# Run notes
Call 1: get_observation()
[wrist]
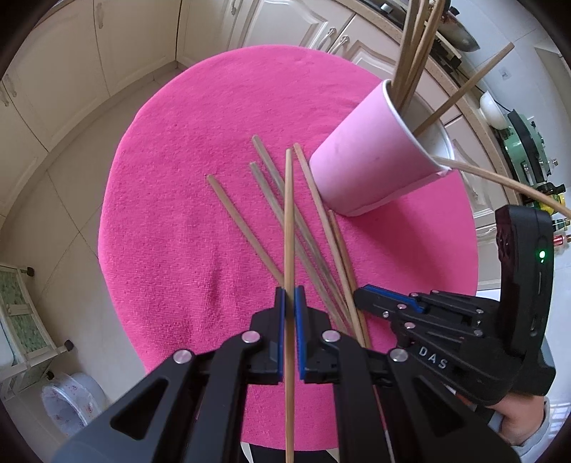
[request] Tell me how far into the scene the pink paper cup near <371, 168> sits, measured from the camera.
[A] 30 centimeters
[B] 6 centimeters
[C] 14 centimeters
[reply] [C]
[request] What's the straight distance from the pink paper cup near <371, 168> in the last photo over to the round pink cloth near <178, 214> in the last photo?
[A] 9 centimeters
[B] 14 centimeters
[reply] [B]
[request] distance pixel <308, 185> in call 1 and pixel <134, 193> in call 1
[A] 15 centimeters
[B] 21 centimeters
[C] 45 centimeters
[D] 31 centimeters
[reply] [A]
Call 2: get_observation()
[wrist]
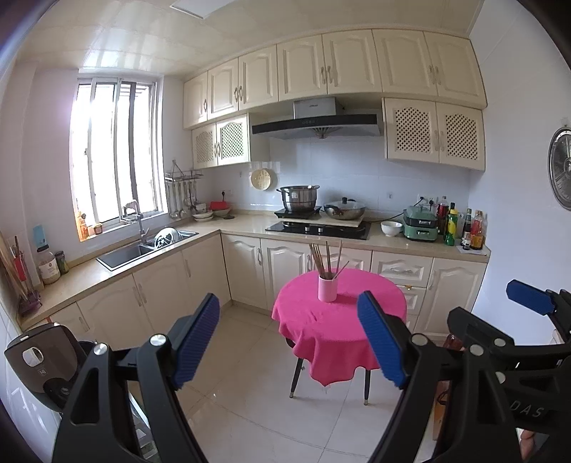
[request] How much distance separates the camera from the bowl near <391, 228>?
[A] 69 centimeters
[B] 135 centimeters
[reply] [B]
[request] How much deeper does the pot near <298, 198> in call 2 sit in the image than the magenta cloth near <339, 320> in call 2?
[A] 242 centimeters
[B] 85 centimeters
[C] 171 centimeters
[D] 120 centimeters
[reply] [B]
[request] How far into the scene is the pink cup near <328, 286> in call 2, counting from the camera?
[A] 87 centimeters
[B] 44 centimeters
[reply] [A]
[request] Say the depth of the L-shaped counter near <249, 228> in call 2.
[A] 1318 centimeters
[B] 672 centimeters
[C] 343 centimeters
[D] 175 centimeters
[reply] [D]
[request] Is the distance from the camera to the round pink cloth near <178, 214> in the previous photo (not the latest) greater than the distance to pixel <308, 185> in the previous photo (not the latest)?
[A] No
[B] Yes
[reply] [A]
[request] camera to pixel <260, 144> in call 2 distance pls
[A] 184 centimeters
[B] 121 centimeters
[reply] [A]
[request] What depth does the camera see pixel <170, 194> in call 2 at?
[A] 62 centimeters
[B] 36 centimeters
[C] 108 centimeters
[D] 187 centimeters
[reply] [D]
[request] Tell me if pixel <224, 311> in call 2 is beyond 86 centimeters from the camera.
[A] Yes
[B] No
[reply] [A]
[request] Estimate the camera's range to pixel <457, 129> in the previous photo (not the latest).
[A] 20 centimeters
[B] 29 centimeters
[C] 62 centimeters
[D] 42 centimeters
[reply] [D]
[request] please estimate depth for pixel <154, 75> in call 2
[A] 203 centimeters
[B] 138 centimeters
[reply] [B]
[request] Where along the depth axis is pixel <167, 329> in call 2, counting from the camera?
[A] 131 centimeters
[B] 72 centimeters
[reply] [A]
